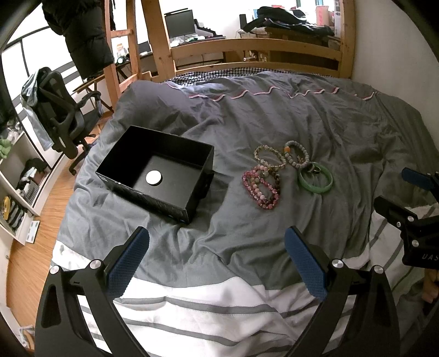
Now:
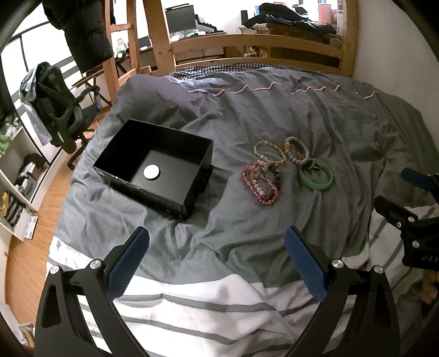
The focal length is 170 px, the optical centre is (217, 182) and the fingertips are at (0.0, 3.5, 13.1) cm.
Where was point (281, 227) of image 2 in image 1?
[281, 230]
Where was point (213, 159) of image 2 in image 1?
[214, 164]
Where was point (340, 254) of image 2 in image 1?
[341, 255]
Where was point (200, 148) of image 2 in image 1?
[201, 154]
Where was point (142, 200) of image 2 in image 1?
[144, 205]
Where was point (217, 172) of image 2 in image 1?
[219, 177]
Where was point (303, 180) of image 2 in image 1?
[303, 184]
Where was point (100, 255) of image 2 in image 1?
[101, 257]
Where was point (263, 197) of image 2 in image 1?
[264, 202]
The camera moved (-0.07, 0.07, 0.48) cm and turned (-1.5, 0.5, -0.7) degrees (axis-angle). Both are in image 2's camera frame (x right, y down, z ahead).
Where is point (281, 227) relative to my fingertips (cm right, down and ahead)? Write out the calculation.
Same point in image 1: (281, 230)
Lens distortion: small
Without the rotation = (281, 230) rotated by (1.5, -0.5, 0.7) degrees = (278, 226)
Parallax in x = 278 - 281 = -3 px, too small to triangulate
Estimated depth ≈ 22.0 cm
Right of the camera ≈ 8.8 cm
Down from the camera ≈ 6.3 cm
From the fingertips = (right, down, depth) - fingertips = (8.8, 6.3, 22.0) - (0.0, 3.5, 13.1) = (8.8, 2.8, 8.9) cm
Is that point where the fingertips would close? no
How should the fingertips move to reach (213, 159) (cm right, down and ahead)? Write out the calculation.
Same point in image 1: (214, 164)
Lens distortion: small
Without the rotation = (214, 164) rotated by (1.5, -0.5, 0.7) degrees = (213, 159)
Parallax in x = 213 - 213 = 0 px, too small to triangulate
Estimated depth ≈ 31.6 cm
Right of the camera ≈ -0.9 cm
Down from the camera ≈ -4.3 cm
From the fingertips = (right, down, depth) - fingertips = (-0.9, -4.3, 31.6) - (0.0, 3.5, 13.1) = (-0.9, -7.8, 18.5) cm
Is that point where the fingertips would close? no
